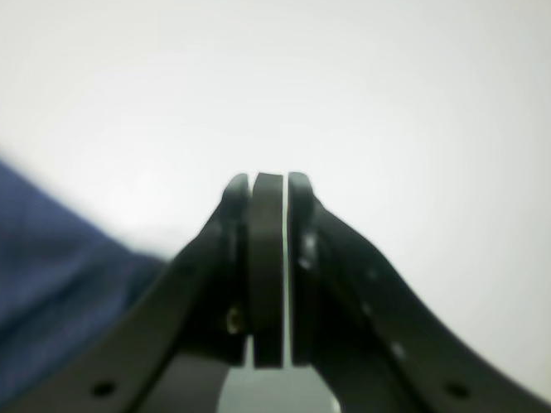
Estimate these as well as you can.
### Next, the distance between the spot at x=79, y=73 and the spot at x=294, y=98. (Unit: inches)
Straight line: 2.6 in.

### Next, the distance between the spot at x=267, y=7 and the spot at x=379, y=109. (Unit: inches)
Straight line: 2.1 in.

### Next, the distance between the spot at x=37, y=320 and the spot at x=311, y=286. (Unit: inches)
Straight line: 3.7 in.

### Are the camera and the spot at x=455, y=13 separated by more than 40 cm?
Nope

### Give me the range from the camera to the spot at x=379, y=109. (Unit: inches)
Its depth is about 6.6 in.

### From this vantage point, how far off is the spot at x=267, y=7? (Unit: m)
Roughly 0.158 m from the viewpoint.

